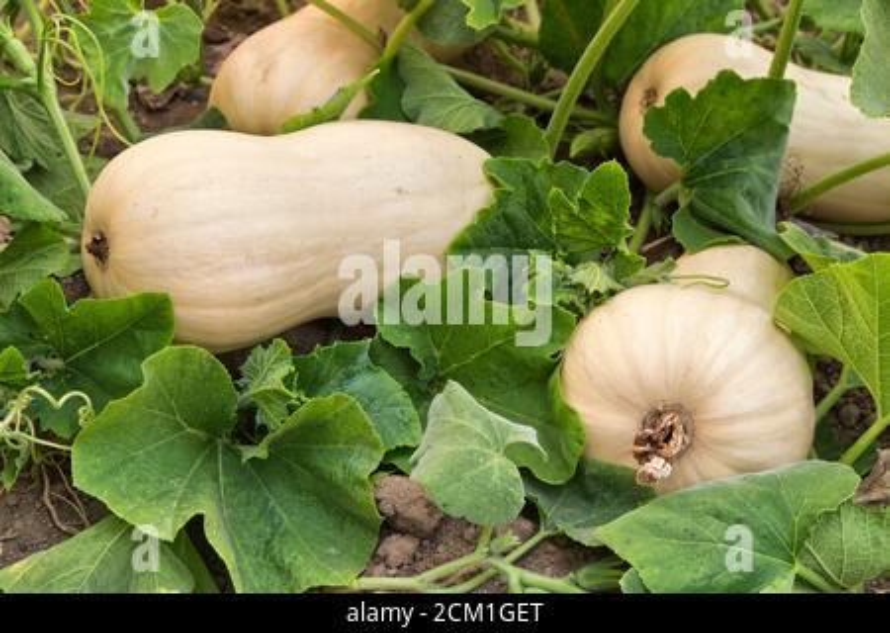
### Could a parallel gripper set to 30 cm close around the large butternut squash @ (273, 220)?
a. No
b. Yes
b.

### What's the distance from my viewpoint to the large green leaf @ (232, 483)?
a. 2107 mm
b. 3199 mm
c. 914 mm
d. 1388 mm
d.

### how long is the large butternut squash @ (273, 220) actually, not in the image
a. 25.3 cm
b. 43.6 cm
a.

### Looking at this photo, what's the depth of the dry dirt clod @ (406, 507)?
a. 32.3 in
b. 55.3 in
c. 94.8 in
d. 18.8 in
b.

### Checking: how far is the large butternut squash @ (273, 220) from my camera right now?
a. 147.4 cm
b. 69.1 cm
a.

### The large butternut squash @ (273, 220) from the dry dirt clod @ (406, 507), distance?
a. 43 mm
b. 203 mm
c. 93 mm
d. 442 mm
b.

